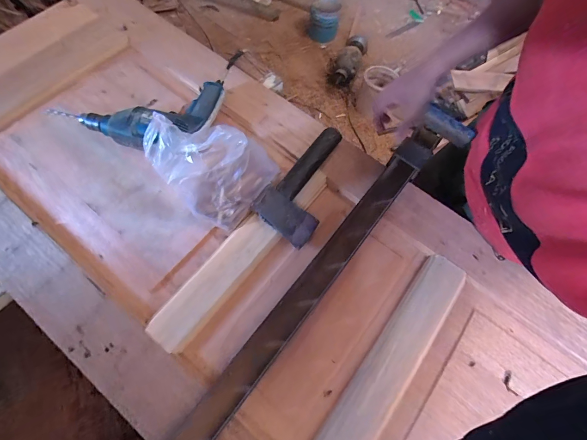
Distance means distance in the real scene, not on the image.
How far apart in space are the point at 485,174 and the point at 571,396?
0.261 m

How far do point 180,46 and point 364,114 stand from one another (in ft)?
4.327

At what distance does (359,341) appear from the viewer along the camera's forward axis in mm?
518

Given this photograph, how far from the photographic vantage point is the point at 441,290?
0.559 m

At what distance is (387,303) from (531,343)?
0.247m

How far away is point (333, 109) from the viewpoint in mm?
1879

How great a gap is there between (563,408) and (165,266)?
1.706ft

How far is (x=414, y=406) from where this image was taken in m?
0.482

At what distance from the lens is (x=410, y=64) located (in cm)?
219.2

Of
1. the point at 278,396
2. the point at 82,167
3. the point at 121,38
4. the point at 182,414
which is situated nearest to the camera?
the point at 182,414

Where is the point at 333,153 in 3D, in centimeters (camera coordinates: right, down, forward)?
(8.0, -13.6, 64.3)

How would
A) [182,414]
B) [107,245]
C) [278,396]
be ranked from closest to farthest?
[182,414]
[278,396]
[107,245]

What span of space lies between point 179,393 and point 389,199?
0.475 metres

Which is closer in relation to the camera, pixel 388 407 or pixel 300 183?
pixel 388 407

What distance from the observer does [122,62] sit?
0.727m

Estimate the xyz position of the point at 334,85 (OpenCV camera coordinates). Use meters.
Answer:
(0.252, -0.832, 1.957)

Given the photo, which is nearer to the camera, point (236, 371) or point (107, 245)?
point (236, 371)

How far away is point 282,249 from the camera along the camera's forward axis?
56.8 cm

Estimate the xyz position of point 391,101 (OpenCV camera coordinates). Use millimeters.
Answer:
(177, -214, 575)

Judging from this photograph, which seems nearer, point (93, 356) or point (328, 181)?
point (93, 356)

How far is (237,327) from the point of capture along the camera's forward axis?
0.505 metres

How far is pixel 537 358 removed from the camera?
20.65 inches

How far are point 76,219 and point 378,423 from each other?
60.8 cm
